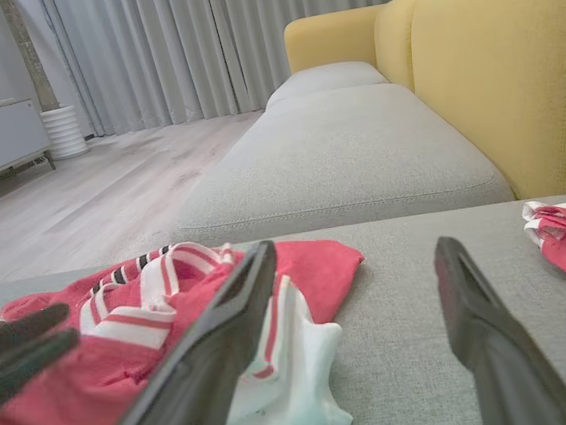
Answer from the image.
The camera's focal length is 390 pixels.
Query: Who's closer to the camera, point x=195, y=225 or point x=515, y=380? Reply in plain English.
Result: The closer one is point x=515, y=380.
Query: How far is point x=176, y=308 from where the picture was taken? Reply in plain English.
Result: Looks like 8.0in.
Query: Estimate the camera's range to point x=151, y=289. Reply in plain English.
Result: I'd say 9.4in.
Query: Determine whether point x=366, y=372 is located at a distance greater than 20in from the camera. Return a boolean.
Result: false
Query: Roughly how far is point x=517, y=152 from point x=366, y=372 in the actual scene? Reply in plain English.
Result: Estimated: 19.8in.
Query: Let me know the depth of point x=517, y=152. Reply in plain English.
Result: Point x=517, y=152 sits about 22.4in away.
